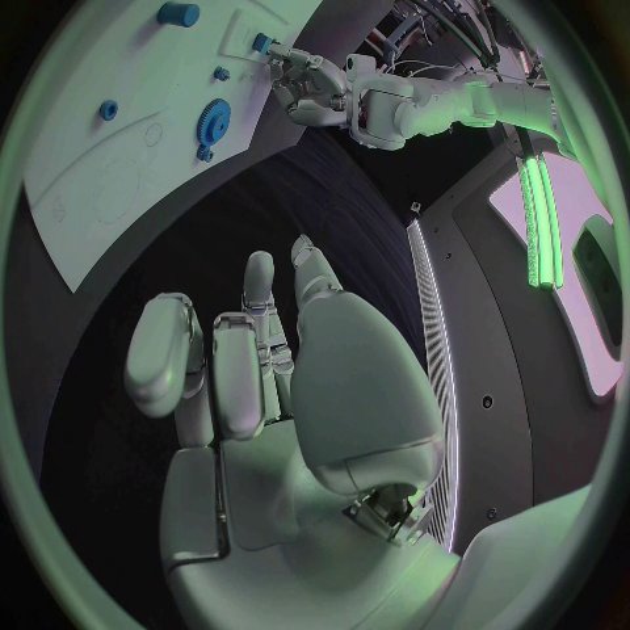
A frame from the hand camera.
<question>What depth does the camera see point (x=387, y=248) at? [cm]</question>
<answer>171.8 cm.</answer>
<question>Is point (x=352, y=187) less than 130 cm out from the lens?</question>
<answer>Nope.</answer>
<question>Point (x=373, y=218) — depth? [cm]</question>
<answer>175.1 cm.</answer>
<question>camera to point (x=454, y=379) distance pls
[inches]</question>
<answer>44.9 in.</answer>
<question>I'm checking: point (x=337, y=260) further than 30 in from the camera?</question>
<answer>Yep.</answer>
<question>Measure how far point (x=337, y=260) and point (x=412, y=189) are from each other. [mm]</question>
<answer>2120 mm.</answer>
